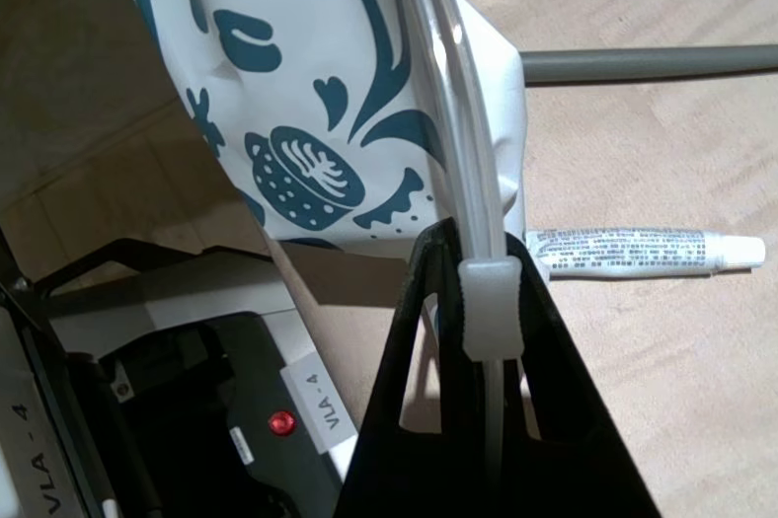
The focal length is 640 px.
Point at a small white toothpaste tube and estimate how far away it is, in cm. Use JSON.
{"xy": [604, 253], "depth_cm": 19.0}
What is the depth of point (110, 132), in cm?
115.5
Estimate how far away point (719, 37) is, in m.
0.212
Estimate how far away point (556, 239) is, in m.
0.192
